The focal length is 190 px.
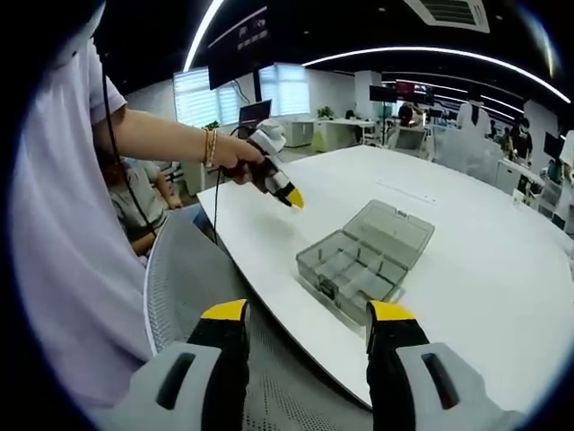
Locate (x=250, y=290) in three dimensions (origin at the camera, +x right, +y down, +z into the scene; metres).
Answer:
(-0.101, 0.141, 0.347)

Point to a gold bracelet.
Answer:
[210, 146]

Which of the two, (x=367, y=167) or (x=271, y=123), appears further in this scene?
(x=367, y=167)

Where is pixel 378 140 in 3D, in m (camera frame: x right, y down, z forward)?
(1.785, -1.842, 3.898)

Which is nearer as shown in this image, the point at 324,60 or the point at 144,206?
the point at 144,206

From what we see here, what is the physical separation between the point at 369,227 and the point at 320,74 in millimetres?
6072

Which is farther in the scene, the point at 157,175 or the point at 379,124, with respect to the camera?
the point at 379,124

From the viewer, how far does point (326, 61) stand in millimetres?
4100

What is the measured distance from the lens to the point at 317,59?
362.8 centimetres

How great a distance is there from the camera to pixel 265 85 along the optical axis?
3.955 metres

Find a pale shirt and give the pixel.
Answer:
(54, 224)

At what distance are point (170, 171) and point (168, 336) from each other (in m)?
3.722

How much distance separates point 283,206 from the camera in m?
0.572

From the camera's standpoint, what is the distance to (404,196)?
0.587 meters

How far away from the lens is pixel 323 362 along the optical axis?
20.1 cm

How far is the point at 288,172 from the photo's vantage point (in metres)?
0.848

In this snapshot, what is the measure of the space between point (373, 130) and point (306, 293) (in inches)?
180.31

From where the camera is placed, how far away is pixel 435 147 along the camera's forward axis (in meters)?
1.517

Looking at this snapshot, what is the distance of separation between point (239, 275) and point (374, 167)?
30.49 inches
